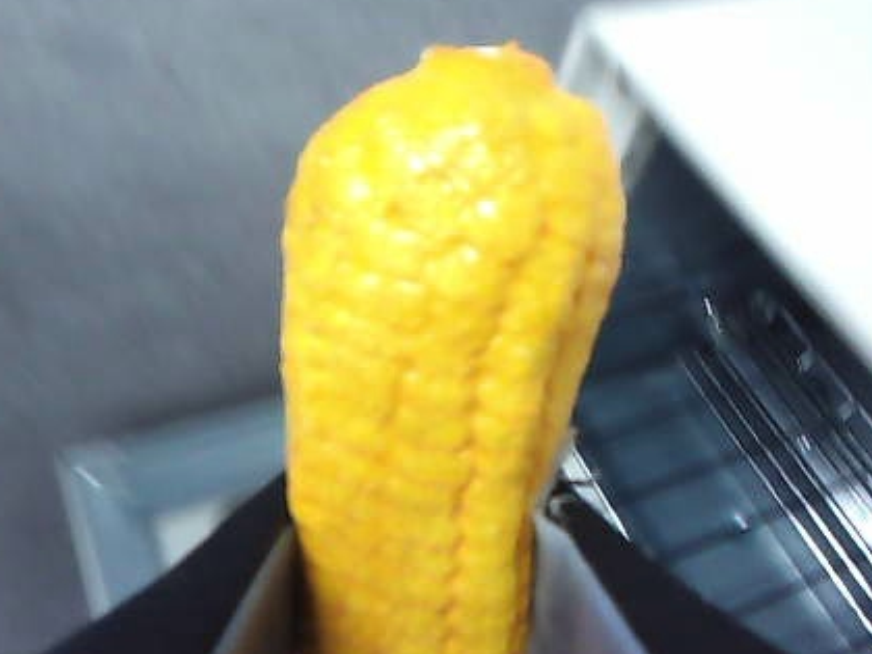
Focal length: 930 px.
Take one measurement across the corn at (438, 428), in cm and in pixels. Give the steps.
Actual span ≈ 3.2 cm
Edge pixels: (289, 428), (565, 428)
Span in pixels = 565 − 289 = 276 px
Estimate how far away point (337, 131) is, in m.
0.097
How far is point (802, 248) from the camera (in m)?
0.215
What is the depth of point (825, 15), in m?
0.277
